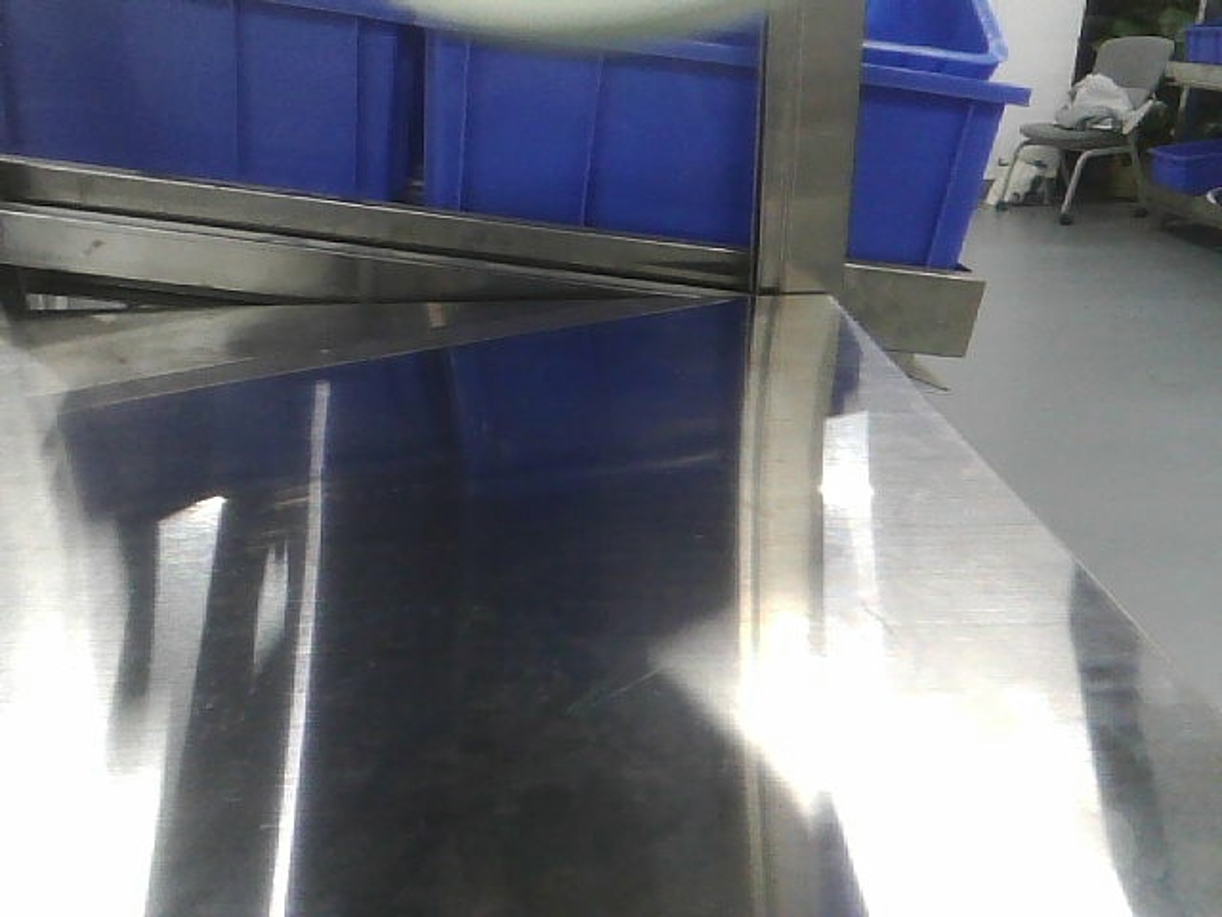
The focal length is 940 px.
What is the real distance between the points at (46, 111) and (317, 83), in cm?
23.7
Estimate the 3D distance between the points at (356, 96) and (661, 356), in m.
0.346
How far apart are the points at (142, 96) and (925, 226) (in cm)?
67.3
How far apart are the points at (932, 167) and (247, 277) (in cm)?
54.8
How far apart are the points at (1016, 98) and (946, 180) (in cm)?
7.7
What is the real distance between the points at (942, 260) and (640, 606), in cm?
57.2
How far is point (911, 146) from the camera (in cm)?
76.2
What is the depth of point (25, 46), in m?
0.798
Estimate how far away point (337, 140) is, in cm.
82.8
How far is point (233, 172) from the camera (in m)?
0.833
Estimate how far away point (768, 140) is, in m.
0.679
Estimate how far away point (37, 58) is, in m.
0.799
